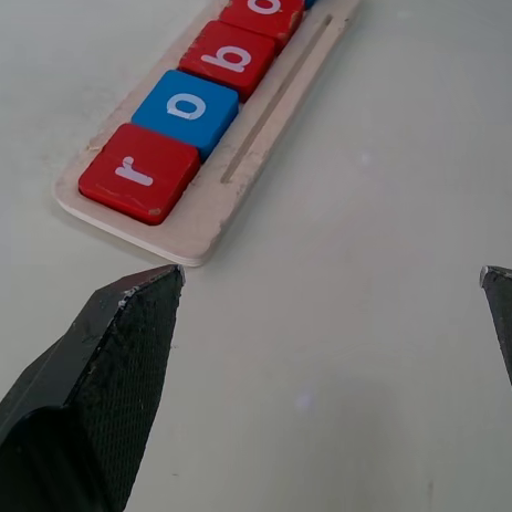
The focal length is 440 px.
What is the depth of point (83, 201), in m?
0.148
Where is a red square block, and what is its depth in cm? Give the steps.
Location: (143, 169)
Edges: (99, 154), (183, 191)
Span in pixels = √((183 - 99)² + (191 - 154)²) = 92 px
Real span ≈ 3.3 cm
Depth = focal length × real span / span in pixels = 440 × 3.3 / 92 = 15.8 cm
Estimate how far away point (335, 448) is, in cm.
12.5
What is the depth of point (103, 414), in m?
0.063
